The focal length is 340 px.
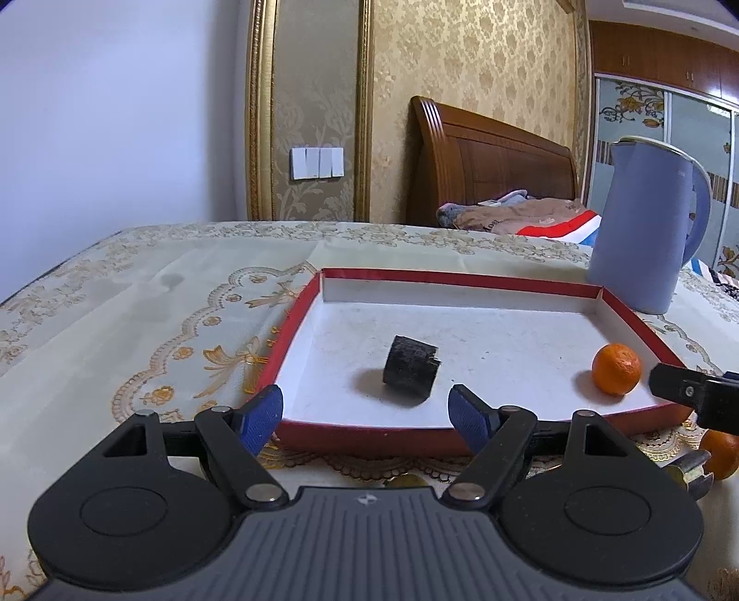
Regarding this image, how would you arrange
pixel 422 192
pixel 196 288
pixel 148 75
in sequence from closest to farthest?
pixel 196 288, pixel 148 75, pixel 422 192

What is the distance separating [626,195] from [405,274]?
330mm

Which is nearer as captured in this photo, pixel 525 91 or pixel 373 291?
pixel 373 291

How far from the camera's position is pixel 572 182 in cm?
211.7

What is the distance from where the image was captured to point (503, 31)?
1275 millimetres

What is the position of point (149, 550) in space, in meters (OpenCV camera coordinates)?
(-0.036, 0.040, 0.038)

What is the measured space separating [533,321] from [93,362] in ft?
1.360

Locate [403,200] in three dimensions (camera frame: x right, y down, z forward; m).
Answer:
(0.138, -0.399, 1.245)

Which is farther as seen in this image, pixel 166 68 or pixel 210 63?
pixel 210 63

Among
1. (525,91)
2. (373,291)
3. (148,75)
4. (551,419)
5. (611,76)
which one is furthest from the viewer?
(611,76)

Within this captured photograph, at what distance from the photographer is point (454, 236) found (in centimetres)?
59.0

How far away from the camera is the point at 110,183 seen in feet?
2.093

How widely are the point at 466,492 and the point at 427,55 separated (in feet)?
4.734

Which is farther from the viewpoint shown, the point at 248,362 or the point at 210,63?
the point at 210,63

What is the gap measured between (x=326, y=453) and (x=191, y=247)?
0.442 m

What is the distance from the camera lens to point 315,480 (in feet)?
0.535

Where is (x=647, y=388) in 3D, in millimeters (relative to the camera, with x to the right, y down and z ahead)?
(243, 70, 220)

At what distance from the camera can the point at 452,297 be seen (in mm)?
334

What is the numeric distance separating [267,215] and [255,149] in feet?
0.596

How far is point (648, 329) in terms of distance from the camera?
246 millimetres

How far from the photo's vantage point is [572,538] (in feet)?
0.136

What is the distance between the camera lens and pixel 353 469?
17.1 centimetres

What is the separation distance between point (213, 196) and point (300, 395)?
2.693 ft
